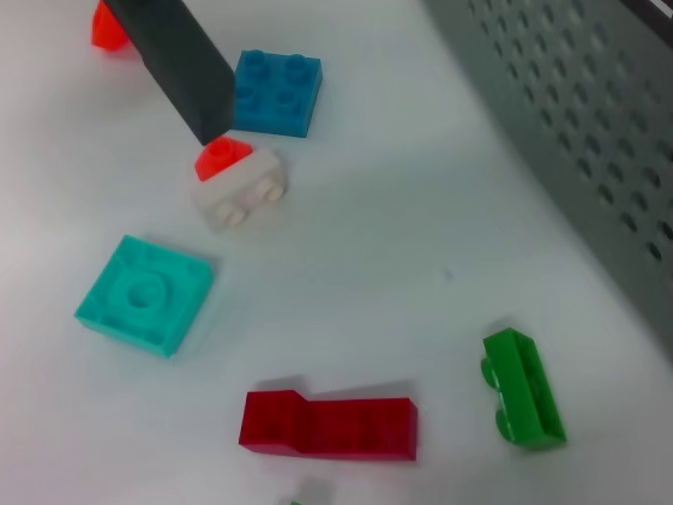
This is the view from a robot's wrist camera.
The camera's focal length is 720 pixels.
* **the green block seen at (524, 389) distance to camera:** 20 centimetres
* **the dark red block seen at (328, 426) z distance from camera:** 21 centimetres
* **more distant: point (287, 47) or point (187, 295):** point (287, 47)
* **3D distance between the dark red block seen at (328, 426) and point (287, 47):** 16 centimetres
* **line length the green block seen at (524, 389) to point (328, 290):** 7 centimetres
